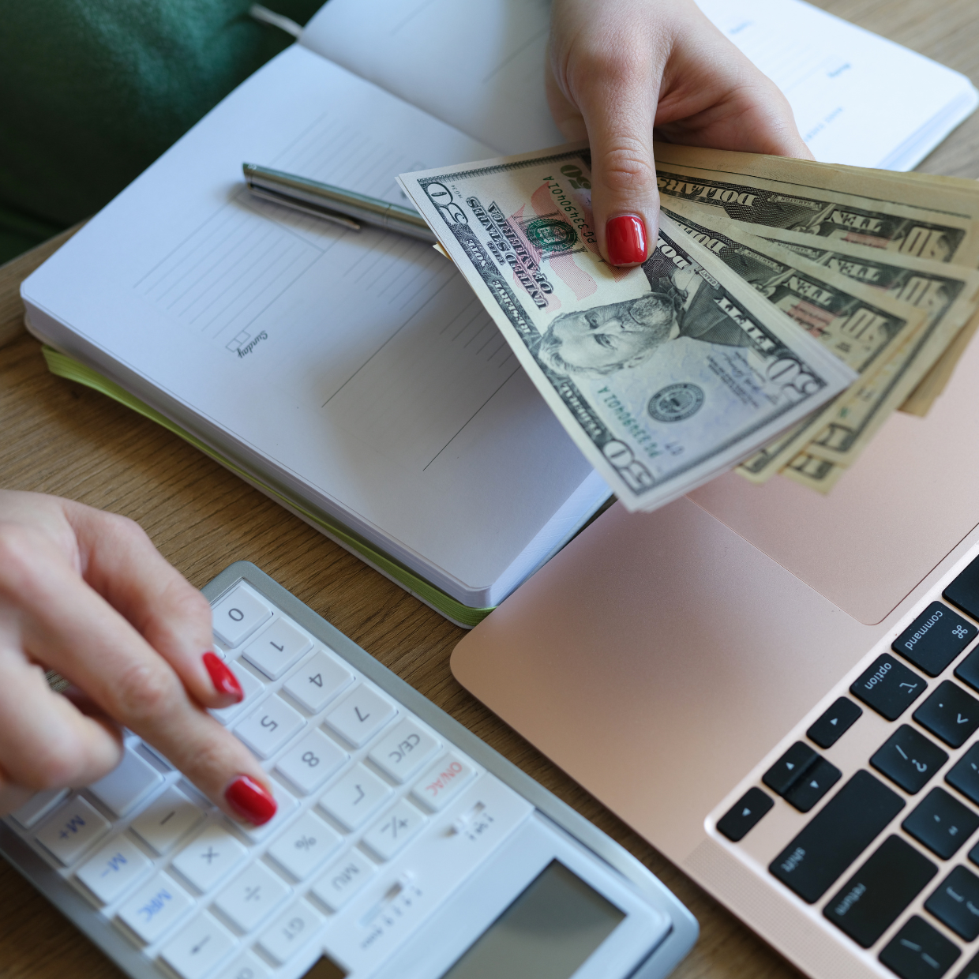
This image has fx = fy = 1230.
How wide does the silver pen at column 334, row 203 measure?
Answer: 1.2 centimetres
What's the distance between the calculator display screen at column 542, row 931 and the laptop trackpad at column 917, row 477?
Answer: 17.7 centimetres
